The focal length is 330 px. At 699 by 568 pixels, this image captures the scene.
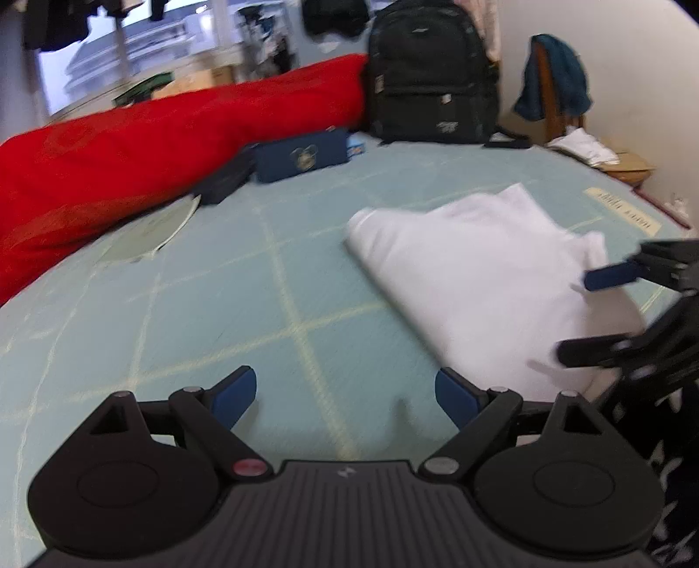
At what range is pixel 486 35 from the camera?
4.605ft

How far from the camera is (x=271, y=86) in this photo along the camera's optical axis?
83.5 centimetres

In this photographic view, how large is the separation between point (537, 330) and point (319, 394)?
16.5cm

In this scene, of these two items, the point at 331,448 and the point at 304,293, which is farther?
the point at 304,293

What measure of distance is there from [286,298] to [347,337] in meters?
0.081

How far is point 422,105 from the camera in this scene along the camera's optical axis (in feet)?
2.244

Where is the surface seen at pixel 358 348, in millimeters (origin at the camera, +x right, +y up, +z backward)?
(10, -40, -246)

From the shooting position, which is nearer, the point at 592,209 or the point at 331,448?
the point at 331,448

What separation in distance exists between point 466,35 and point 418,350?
0.782 metres

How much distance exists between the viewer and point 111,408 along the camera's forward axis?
0.241 ft

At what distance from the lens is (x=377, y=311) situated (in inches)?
10.83

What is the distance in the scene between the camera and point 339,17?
4.397 feet

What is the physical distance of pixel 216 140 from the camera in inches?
25.67

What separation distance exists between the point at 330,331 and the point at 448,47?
751mm

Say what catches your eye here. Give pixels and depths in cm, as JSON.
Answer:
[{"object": "long red quilt", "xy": [144, 157], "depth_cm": 60.0}, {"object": "white garment", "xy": [476, 280], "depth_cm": 25.3}, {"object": "black backpack", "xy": [430, 74], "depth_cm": 64.0}, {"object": "dark blue pouch", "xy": [302, 155], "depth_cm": 60.7}]

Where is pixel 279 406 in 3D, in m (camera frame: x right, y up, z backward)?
(-0.045, -0.076, -0.212)

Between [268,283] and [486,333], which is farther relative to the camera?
[268,283]

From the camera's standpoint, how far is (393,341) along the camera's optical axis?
0.247 meters
